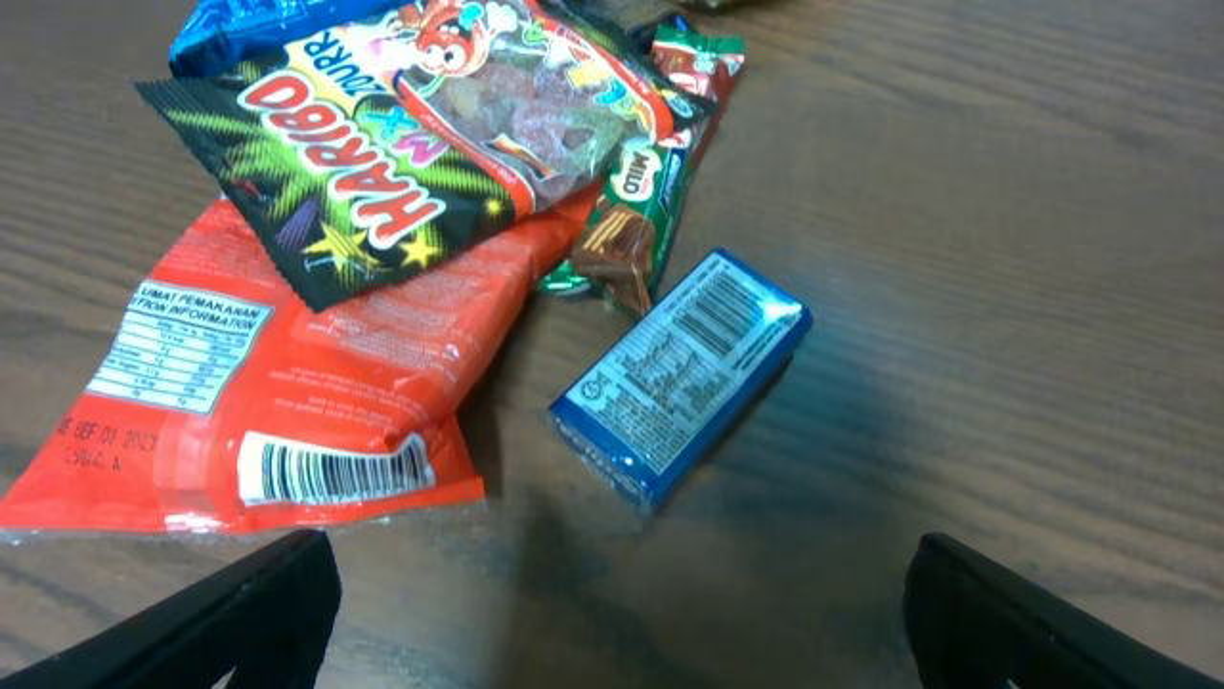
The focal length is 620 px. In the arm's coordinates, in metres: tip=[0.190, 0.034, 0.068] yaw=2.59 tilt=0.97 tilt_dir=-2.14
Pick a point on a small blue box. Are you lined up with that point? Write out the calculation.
Small blue box: at (656, 400)
Spot straight below the gripper: (602, 618)
Gap right in the image ≈ 0.013 m
Gap up in the image ≈ 0.053 m
Image right, in the arm's axes = (cos(yaw), sin(yaw)) = (cos(2.59), sin(2.59)) = (-0.852, 0.524)
Image up, in the arm's axes = (-sin(yaw), cos(yaw)) = (-0.524, -0.852)
Move = gap right * image right + gap up * image up = 0.013 * (-0.852, 0.524) + 0.053 * (-0.524, -0.852) = (-0.039, -0.038) m
New position = tip + move = (0.190, 0.034) + (-0.039, -0.038) = (0.151, -0.004) m
Distance to move = sqrt((-0.039)^2 + (-0.038)^2) = 0.054 m
Lined up (within 0.02 m)? 0.054 >= 0.02, so no
